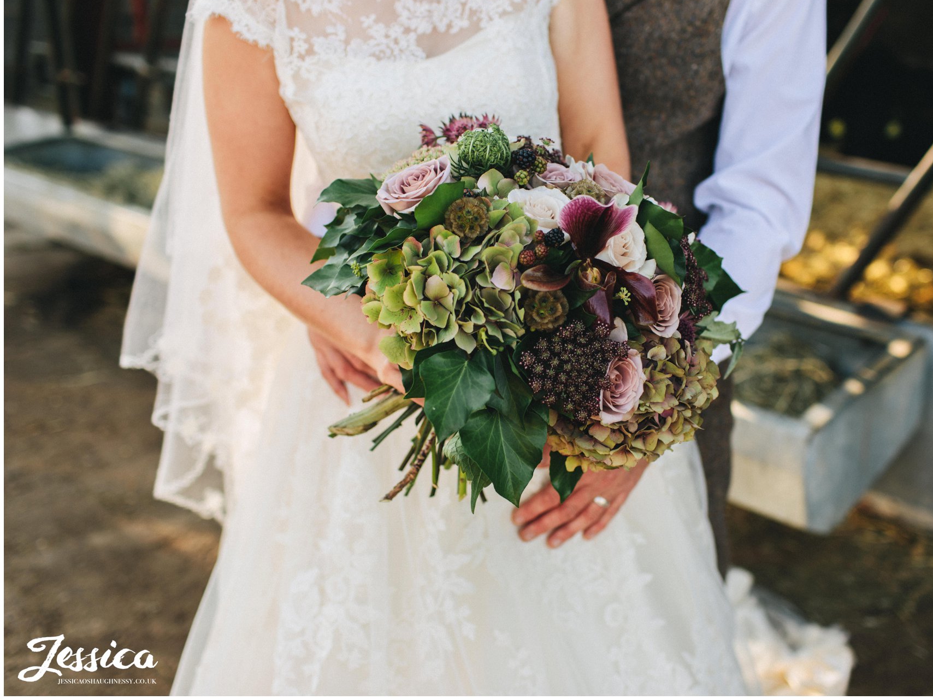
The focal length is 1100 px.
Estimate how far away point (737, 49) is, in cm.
132.6
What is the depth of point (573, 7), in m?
1.215
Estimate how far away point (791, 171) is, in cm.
133.3
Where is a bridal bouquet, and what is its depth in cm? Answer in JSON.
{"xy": [525, 310], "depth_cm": 91.2}
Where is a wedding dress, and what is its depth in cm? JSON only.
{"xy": [324, 493], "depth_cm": 123.8}
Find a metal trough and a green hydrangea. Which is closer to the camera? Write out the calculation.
Metal trough: pixel (833, 424), depth ≈ 179.7 cm
Green hydrangea: pixel (653, 413), depth ≈ 96.2 cm
Comparison: 96.2 < 179.7
Closer to the camera: green hydrangea
